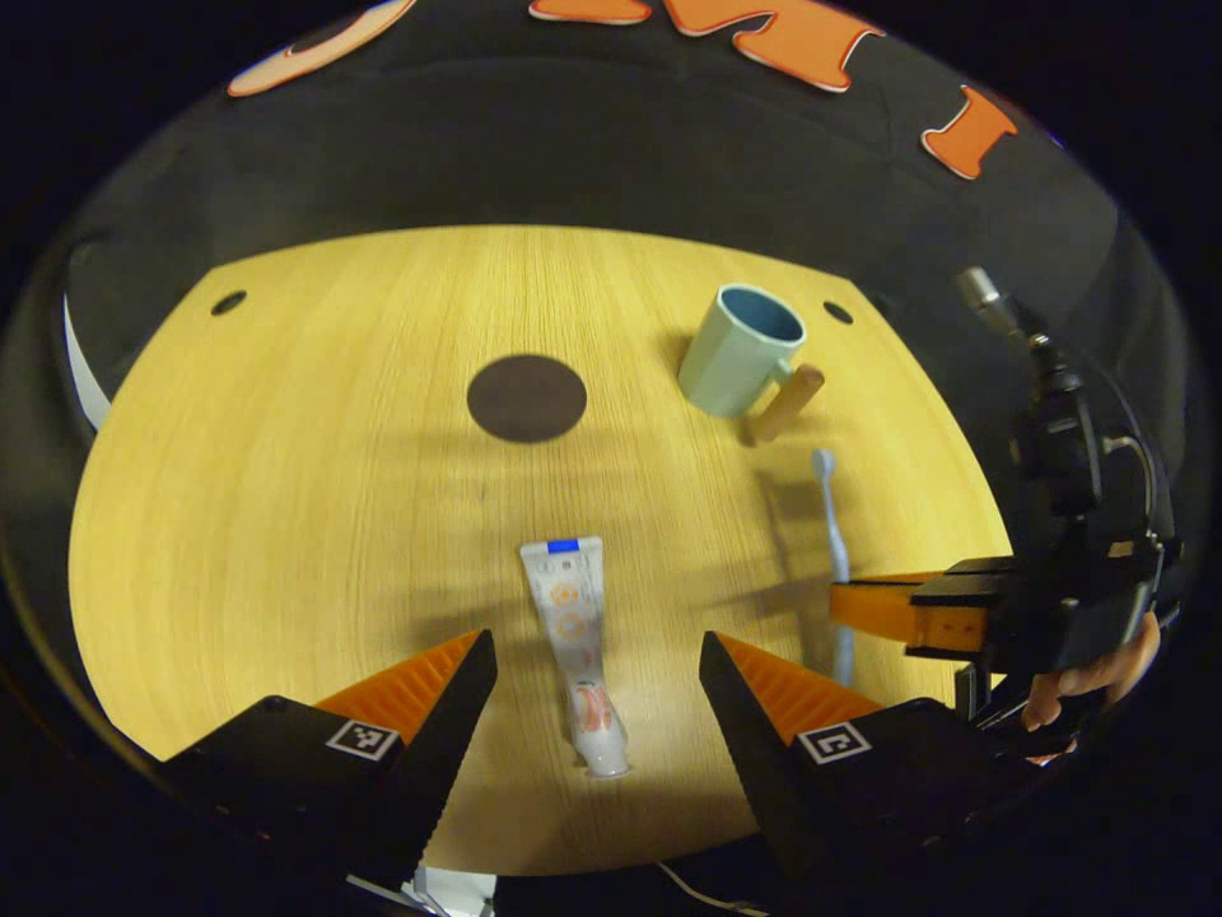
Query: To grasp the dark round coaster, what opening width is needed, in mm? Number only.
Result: 96
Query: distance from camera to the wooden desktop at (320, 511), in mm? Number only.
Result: 230
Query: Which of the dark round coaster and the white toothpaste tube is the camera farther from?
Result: dark round coaster
